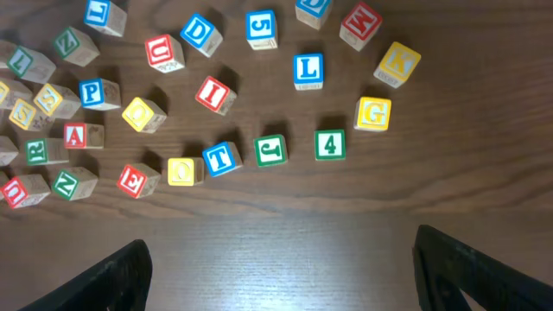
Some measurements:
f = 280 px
In a swap of the cube at (402, 59) and the wooden block at (73, 43), is the wooden block at (73, 43)'s trip across the image toward the left or right?
1: left 2: right
2: right
Does the wooden block at (73, 43) fall inside the left half of the frame?
1: yes 2: no
1: yes
To place a caption next to the cube at (402, 59) inside the gap between the cube at (402, 59) and the gripper, should it sit to the right or left of the cube at (402, 59)?
1: right 2: left
2: left
